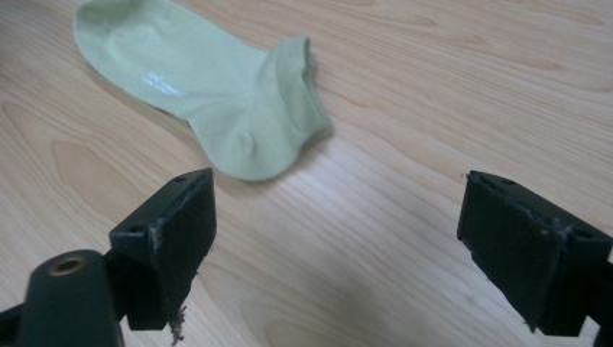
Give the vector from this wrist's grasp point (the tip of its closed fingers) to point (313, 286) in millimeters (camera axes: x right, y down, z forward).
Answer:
(-6, 46, 32)

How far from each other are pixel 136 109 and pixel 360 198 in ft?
0.508

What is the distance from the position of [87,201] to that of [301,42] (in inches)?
5.93

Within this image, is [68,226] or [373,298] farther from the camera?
[68,226]

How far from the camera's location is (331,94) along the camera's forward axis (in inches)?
7.90

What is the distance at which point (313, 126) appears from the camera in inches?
6.66

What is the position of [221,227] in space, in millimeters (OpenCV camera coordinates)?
(-43, 28, 161)

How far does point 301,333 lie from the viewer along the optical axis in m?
0.136

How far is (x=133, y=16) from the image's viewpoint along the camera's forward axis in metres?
0.231

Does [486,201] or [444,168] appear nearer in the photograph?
[486,201]

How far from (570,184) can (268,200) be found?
0.517ft

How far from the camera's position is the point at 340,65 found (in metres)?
0.212

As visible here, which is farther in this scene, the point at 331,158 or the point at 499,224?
the point at 331,158

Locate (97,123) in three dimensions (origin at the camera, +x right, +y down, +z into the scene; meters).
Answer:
(-0.133, -0.032, 0.200)

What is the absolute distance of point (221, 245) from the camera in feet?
0.513

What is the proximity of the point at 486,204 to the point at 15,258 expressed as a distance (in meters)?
0.209

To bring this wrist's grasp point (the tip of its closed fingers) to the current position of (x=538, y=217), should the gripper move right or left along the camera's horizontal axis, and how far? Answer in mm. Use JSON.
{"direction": "right", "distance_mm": 41}

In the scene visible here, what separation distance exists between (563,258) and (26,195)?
0.237m

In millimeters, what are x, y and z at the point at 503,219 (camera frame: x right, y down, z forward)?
(49, 11, 77)

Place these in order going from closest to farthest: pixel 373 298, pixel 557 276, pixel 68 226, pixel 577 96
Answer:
pixel 557 276 < pixel 373 298 < pixel 68 226 < pixel 577 96

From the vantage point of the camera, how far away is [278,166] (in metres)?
0.172

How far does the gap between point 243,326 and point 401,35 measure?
21.0 centimetres

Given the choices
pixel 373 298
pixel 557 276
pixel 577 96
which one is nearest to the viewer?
pixel 557 276

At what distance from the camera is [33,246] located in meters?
0.159

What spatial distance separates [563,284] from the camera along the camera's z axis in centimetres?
6.3

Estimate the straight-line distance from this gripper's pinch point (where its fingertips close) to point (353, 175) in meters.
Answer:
0.061

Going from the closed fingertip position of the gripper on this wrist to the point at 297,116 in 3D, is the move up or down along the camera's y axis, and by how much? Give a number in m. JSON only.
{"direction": "up", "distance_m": 0.037}
